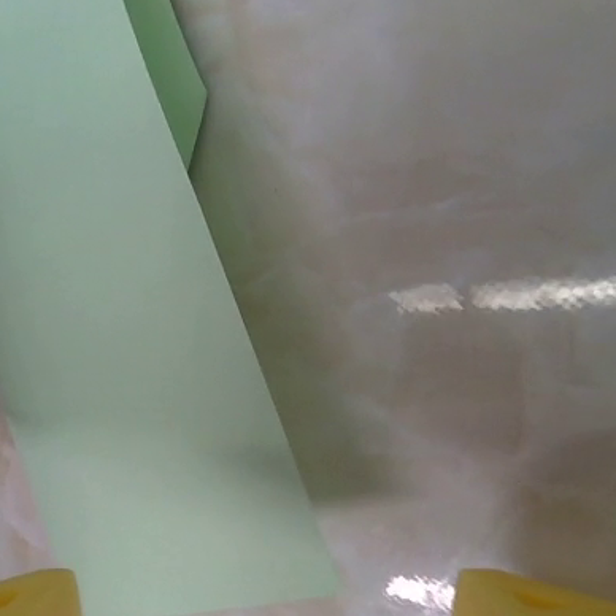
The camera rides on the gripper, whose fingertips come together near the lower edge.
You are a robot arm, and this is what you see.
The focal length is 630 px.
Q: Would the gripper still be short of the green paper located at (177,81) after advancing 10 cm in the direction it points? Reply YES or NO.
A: NO
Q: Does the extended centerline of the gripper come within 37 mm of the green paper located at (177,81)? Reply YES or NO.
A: NO
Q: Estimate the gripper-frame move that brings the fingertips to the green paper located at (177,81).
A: left: 1.8 cm, up: 6.9 cm, forward: 6.7 cm
